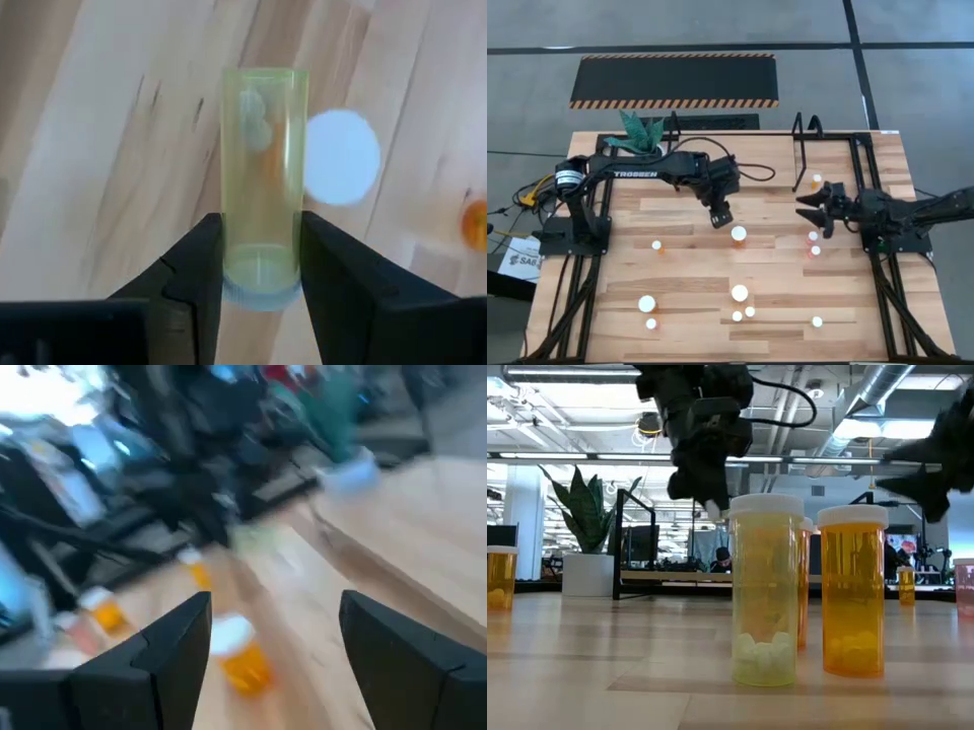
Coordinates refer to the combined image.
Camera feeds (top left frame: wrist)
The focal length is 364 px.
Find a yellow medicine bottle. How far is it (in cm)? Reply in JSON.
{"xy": [262, 175], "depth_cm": 9.4}
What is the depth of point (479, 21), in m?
0.274
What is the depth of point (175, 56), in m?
0.215
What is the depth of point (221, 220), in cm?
10.0
